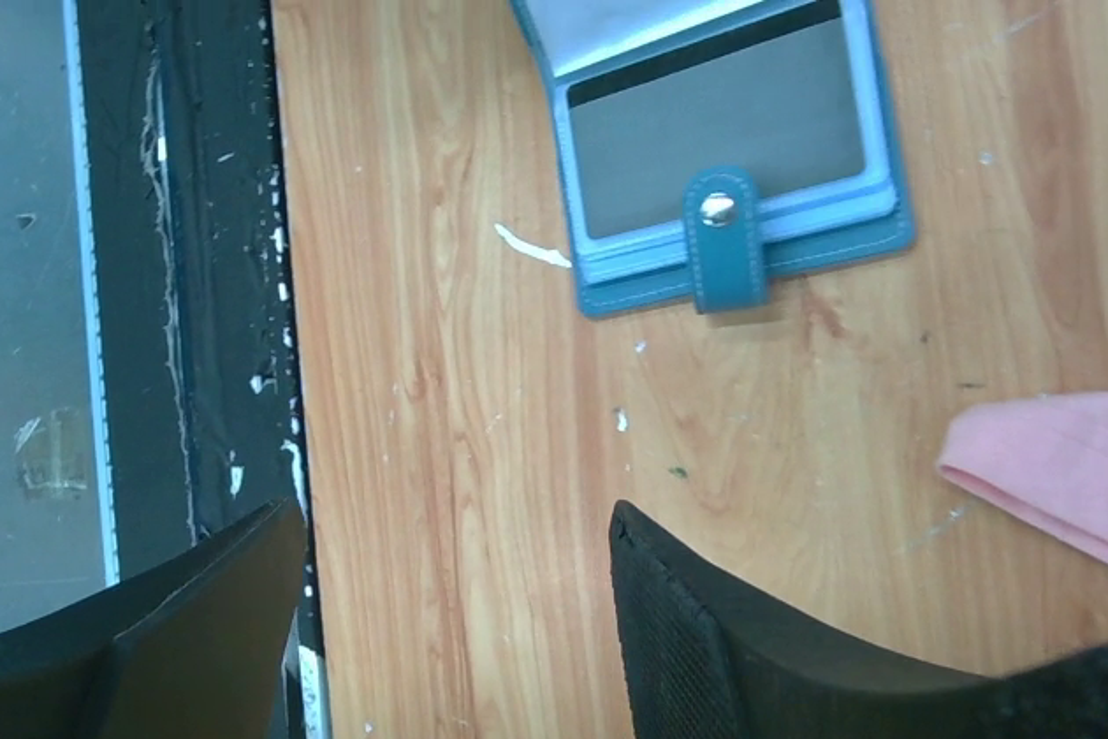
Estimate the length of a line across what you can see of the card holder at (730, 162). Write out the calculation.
True size ≈ 10.1 cm
Opposite edges: (559, 169), (891, 99)
Apparent size = √((891 - 559)² + (169 - 99)²) = 339 px
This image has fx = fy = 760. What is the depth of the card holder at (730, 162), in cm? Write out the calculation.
Depth = focal length · true size / apparent size = 760 · 10.1 / 339 = 22.6 cm
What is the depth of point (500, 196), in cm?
28.1
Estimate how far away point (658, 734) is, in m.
0.106
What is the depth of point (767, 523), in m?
0.240
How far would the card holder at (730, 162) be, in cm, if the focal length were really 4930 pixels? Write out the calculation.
Depth = focal length · true size / apparent size = 4930 · 10.1 / 339 = 146.9 cm
